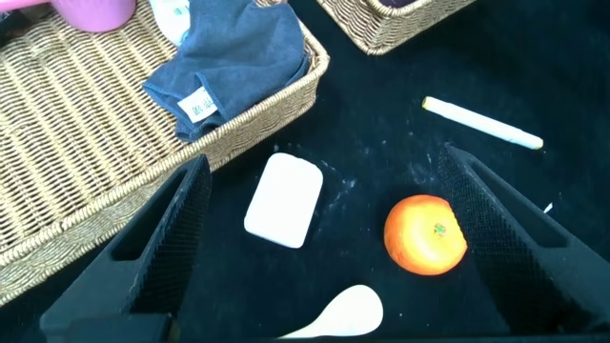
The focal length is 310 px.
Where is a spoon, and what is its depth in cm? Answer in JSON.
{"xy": [350, 317], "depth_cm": 27.8}
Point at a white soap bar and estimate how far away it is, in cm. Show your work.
Pixel: (282, 205)
Endpoints: (270, 240), (300, 159)
Size in the image = sqrt((300 - 270)^2 + (240 - 159)^2) = 86 px
True size: about 8.5 cm
Distance = focal length * true size / size in the image = 310 * 8.5 / 86 = 30.6 cm
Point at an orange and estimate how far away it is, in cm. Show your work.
Pixel: (424, 241)
Endpoints: (406, 199), (439, 273)
Size in the image = sqrt((439 - 406)^2 + (273 - 199)^2) = 81 px
True size: about 7.0 cm
Distance = focal length * true size / size in the image = 310 * 7.0 / 81 = 26.8 cm
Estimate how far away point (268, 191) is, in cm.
29.6
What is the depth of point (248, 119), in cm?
27.4
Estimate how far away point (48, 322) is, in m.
0.061
